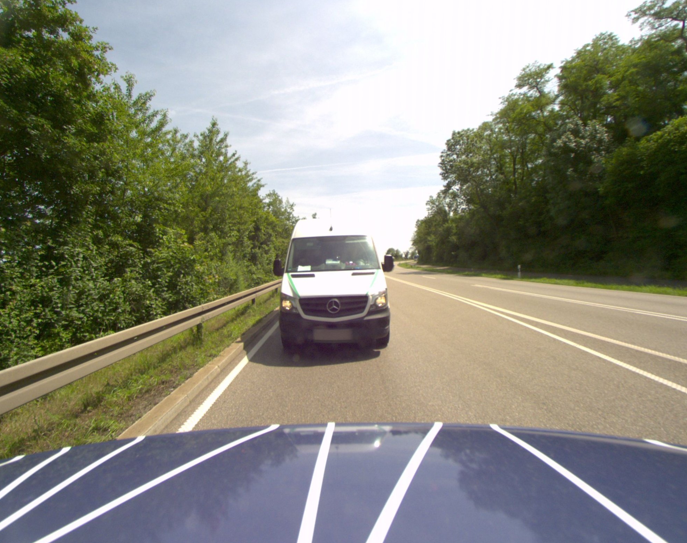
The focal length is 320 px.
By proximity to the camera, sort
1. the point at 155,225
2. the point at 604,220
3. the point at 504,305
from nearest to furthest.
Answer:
1. the point at 155,225
2. the point at 504,305
3. the point at 604,220

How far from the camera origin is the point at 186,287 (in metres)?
8.59

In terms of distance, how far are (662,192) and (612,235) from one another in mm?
8964

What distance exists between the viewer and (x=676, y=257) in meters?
20.5

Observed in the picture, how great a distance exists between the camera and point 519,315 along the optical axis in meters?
9.25

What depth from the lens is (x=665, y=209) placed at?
1938 cm

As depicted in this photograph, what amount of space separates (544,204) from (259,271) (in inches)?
1080

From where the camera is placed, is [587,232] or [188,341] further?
[587,232]

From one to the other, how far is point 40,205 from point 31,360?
301 centimetres

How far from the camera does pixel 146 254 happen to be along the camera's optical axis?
8.97 meters

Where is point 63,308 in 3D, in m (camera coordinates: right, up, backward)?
(-4.82, -0.63, -5.28)

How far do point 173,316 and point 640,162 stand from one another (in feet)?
86.3

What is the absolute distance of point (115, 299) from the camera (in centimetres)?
630

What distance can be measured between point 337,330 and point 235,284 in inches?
372

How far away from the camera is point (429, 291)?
54.1 ft

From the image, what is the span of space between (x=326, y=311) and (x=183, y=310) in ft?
19.7

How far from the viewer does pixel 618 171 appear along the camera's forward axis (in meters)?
19.7

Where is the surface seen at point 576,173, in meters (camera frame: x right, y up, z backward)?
(17.08, 7.19, -23.87)

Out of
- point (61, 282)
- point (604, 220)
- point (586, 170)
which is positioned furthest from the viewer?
point (604, 220)

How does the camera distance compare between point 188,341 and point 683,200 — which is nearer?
point 188,341

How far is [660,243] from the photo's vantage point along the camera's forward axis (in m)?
20.6

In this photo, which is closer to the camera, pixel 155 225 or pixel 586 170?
pixel 155 225

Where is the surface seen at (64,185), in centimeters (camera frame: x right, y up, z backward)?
(-522, 160, -568)
